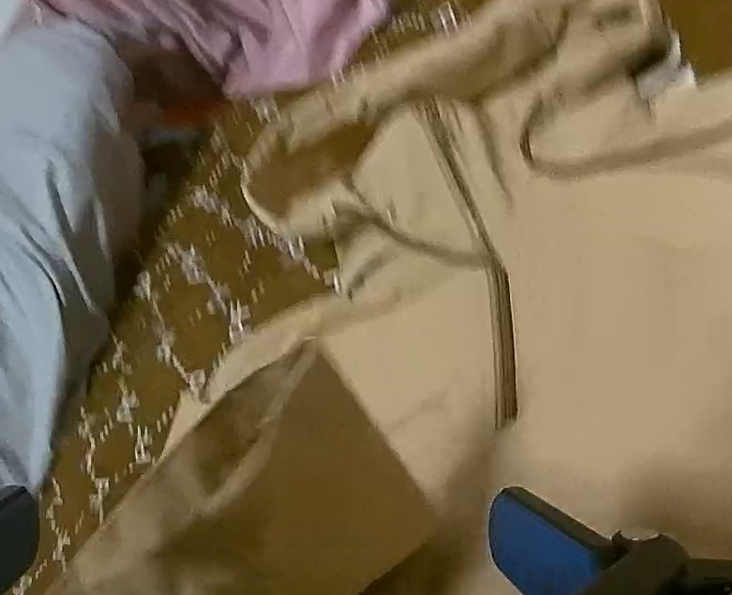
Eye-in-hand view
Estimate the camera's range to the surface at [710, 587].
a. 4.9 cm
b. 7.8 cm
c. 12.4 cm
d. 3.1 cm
b
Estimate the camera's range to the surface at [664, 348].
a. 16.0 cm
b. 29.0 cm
b
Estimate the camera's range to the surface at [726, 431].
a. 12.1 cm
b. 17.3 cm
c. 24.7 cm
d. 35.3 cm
c
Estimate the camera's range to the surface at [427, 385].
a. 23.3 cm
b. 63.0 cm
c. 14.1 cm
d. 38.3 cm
d
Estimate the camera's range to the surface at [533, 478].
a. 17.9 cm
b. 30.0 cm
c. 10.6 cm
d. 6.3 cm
b
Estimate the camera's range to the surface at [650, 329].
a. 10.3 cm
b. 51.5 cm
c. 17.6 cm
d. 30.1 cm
d
